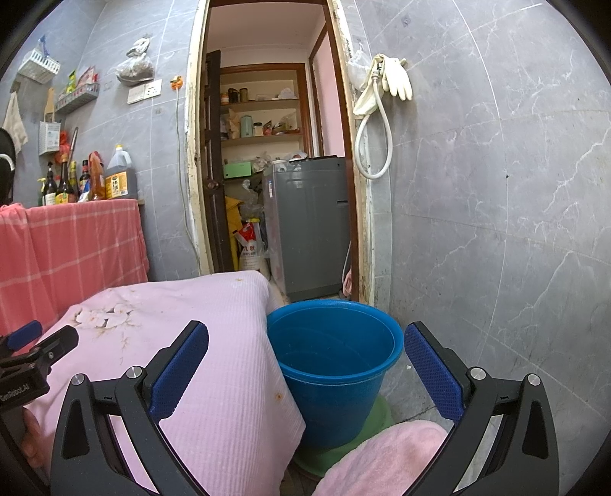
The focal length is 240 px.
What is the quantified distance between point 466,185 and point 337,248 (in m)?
0.923

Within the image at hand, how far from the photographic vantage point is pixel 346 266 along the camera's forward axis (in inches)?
56.38

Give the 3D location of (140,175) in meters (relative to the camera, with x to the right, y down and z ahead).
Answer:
(-0.667, -0.325, 0.753)

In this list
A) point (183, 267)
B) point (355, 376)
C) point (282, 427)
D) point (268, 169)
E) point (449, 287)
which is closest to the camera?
point (282, 427)

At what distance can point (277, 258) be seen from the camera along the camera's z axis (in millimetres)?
1474

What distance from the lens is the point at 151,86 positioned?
654 mm

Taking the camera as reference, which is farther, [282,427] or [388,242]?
[388,242]

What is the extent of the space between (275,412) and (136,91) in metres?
1.217

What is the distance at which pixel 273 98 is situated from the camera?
1.884m

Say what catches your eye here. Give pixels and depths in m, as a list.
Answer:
- green mat (376, 417): 0.447 m
- blue bucket (332, 366): 0.554 m

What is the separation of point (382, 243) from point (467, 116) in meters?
0.677

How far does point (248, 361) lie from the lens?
23.1cm

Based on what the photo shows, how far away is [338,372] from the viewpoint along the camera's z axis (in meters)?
0.552

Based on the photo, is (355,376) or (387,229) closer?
(355,376)

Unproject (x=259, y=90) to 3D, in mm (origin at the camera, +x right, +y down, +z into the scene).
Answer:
(-444, -1651, 1919)

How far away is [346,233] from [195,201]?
0.889 m

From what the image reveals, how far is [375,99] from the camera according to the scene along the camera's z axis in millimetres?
745

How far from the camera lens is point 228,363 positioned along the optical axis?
8.66 inches
